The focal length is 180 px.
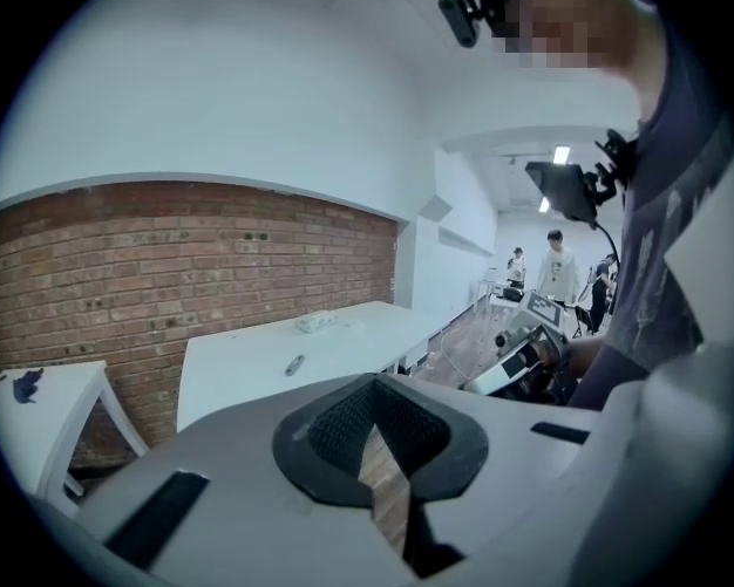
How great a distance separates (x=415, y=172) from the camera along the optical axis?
1224 millimetres

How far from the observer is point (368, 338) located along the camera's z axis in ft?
2.433

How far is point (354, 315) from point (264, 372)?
24.06 inches

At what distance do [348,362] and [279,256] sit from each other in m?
0.632

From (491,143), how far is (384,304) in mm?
1619

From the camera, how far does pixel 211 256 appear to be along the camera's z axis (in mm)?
613

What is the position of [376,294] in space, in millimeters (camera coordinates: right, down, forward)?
(80, 9, 1412)

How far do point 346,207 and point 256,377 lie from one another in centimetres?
103.3

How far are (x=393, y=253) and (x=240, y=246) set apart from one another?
112.7 centimetres

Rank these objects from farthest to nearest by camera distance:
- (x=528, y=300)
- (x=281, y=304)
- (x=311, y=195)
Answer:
(x=281, y=304)
(x=311, y=195)
(x=528, y=300)

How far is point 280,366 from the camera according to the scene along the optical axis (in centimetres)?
50.7

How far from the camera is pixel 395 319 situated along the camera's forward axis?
985 mm

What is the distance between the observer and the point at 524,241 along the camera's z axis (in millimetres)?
3866

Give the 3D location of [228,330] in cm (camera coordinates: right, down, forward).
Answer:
(-65.3, 18.0, 70.5)

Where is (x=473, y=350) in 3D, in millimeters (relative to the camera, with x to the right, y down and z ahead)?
(1376, 757, 2047)

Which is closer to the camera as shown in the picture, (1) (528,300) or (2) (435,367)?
(1) (528,300)

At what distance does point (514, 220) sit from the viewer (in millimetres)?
3962

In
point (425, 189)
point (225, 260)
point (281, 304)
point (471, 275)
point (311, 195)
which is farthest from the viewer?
point (471, 275)

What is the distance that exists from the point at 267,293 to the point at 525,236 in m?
6.004

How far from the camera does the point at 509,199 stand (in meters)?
3.734

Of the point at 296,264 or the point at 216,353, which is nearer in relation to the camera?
the point at 216,353

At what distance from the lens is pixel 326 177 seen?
0.787 metres

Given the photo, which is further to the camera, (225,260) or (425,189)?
(425,189)
